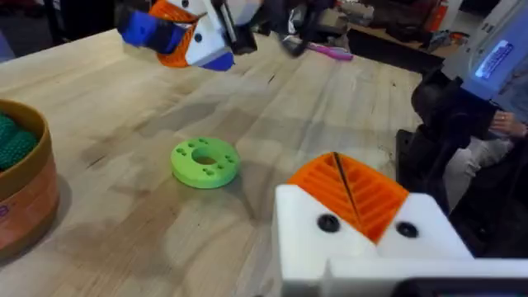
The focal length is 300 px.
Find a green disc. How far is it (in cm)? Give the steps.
Pixel: (204, 157)
Opposite edges: (171, 162), (239, 162)
Size in pixels = 239 - 171 = 68 px
True size: about 8.8 cm
Distance from the camera = focal length * true size / size in pixels = 300 * 8.8 / 68 = 38.8 cm
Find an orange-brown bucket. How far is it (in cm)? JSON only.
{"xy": [28, 181], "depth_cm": 24.6}
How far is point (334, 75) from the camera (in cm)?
76.0
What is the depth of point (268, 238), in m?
0.339
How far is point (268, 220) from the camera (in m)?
0.359
